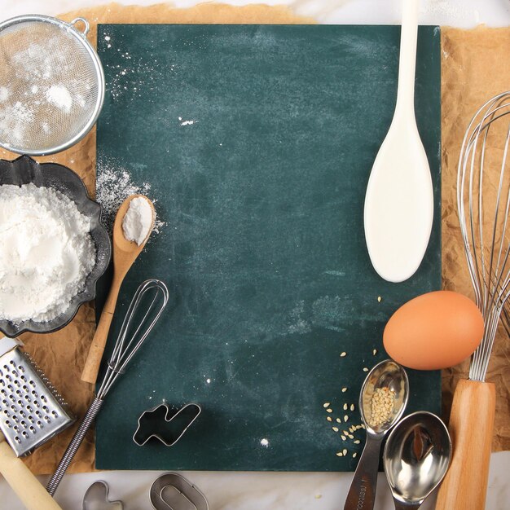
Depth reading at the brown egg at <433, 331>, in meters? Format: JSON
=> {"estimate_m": 0.425}
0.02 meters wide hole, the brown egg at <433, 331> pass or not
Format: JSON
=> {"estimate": false}
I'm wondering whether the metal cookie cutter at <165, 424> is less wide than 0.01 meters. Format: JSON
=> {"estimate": false}
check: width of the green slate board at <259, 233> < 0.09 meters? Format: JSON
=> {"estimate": false}
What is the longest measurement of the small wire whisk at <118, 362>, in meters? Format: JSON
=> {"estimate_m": 0.141}
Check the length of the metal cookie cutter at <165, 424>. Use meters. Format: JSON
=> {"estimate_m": 0.043}
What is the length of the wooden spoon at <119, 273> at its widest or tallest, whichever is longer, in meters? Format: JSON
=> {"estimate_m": 0.112}
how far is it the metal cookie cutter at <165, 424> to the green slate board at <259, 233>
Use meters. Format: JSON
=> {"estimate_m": 0.125}
